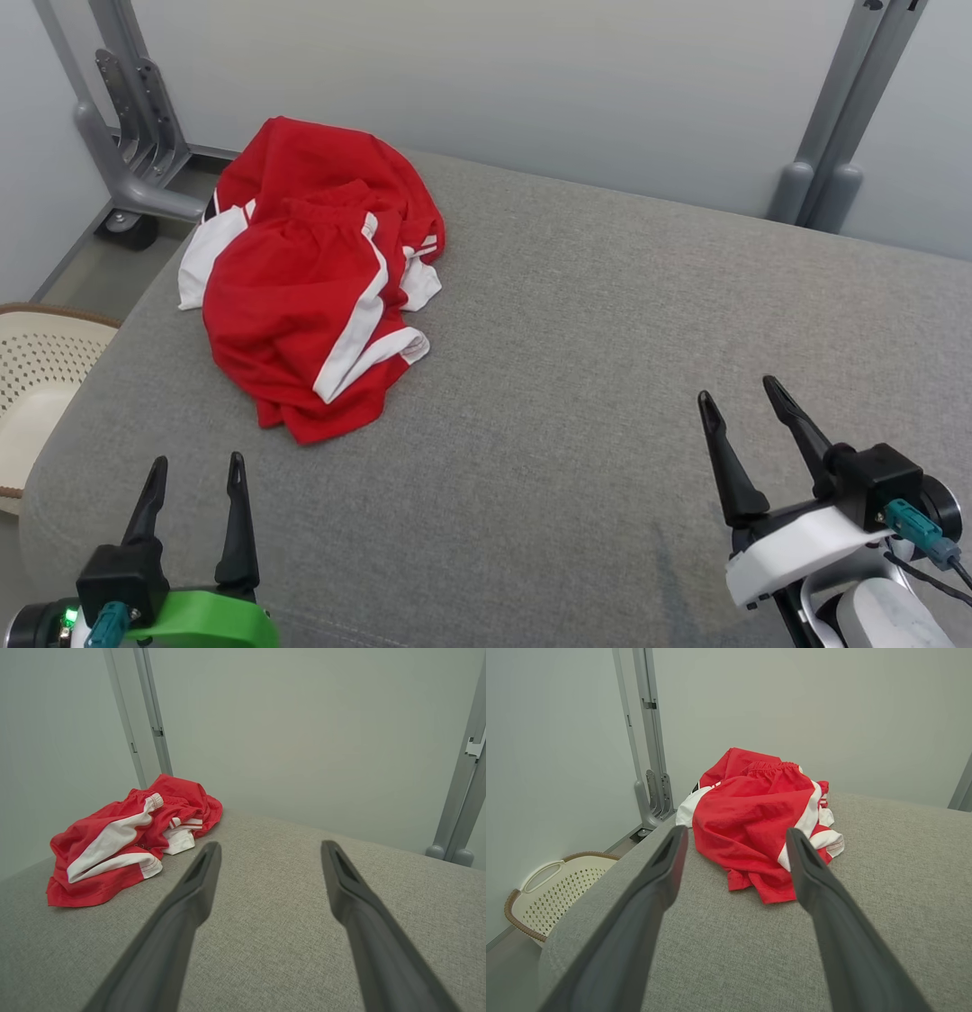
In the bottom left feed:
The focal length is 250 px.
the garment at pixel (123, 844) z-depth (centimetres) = 33.1
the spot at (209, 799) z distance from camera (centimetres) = 57.3
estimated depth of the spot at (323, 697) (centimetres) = 56.8
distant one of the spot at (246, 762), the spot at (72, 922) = spot at (246, 762)
